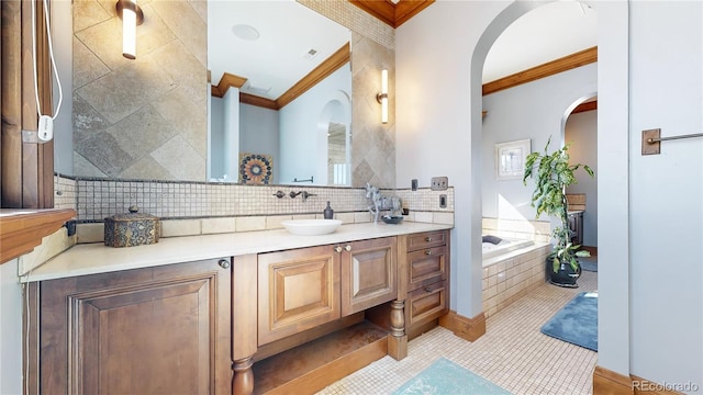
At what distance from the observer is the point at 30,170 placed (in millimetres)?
748

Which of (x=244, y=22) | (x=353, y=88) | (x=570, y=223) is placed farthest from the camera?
(x=570, y=223)

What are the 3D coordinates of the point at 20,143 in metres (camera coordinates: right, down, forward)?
(-0.93, -0.15, 0.73)

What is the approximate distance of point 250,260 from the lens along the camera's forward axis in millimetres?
1085

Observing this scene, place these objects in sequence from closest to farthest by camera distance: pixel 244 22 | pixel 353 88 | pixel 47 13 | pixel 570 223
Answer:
1. pixel 47 13
2. pixel 244 22
3. pixel 353 88
4. pixel 570 223

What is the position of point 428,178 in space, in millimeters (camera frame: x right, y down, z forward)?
(657, -163, 2223)

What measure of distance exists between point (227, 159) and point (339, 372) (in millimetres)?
1430

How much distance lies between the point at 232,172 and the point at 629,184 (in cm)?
218

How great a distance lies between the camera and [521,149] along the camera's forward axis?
12.3 feet

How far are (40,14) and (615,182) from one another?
2410mm

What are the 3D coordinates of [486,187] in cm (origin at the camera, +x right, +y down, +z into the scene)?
(208, -16, 405)

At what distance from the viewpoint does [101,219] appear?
1.28 metres

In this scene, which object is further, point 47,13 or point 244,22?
point 244,22

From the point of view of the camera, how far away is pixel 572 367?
5.25ft

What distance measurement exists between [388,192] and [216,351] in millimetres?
1794

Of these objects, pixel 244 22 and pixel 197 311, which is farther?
pixel 244 22

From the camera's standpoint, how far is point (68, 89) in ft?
3.88

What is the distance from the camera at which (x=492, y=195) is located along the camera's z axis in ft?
13.0

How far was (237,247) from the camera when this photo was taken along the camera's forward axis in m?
1.10

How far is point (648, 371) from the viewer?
4.13ft

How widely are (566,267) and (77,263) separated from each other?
398 centimetres

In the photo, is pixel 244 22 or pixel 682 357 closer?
pixel 682 357

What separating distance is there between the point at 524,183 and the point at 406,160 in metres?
1.96
